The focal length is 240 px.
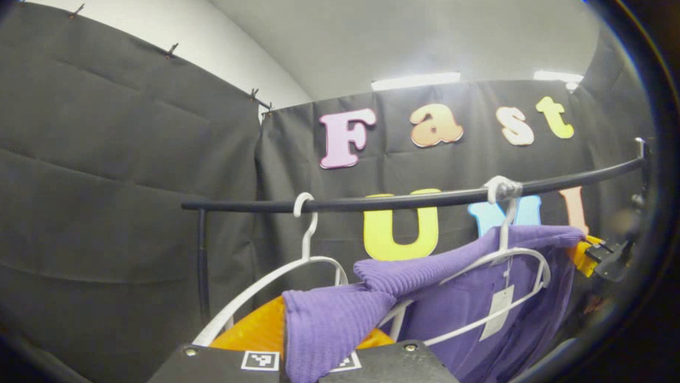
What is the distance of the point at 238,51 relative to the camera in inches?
59.33

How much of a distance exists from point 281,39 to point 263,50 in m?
0.26

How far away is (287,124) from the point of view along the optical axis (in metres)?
1.27

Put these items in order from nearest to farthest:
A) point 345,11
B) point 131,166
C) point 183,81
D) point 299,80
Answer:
point 131,166 → point 183,81 → point 345,11 → point 299,80

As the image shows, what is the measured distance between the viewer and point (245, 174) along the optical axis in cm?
113.5

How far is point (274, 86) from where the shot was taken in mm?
1978

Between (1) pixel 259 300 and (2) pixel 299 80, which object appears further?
(2) pixel 299 80

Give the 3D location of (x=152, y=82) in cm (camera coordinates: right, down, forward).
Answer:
(-78.3, -52.8, 67.6)

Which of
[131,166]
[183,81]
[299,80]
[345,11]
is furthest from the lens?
[299,80]

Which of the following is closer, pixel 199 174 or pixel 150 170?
pixel 150 170

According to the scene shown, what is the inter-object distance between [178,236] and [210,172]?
36.5 centimetres

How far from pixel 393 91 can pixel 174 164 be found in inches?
45.44

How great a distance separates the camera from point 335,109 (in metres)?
1.22

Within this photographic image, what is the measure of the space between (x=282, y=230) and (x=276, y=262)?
17.1 centimetres

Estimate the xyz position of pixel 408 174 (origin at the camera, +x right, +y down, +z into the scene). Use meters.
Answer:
(0.298, -0.078, 0.998)

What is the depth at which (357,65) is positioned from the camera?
7.853ft

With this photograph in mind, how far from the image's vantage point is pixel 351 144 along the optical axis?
3.687 ft

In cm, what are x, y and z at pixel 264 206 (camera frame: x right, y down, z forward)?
(-10.8, 2.5, 32.8)

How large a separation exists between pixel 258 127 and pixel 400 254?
1109 mm

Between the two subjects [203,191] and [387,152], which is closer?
[203,191]

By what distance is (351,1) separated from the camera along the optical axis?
1487 millimetres

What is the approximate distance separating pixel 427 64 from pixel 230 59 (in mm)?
2091

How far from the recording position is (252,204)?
335mm
